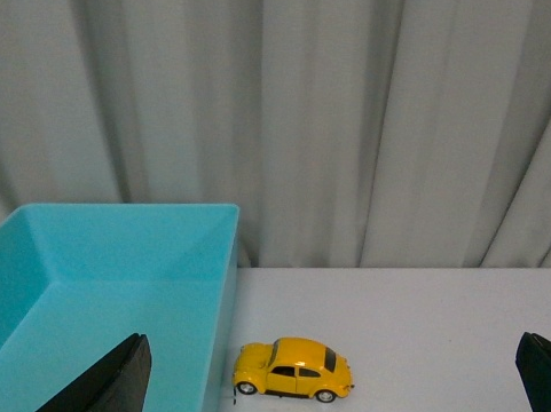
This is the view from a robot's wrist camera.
Of the turquoise box located at (68,326) and the yellow beetle toy located at (293,370), the one closer to the gripper's fingertips is the yellow beetle toy.
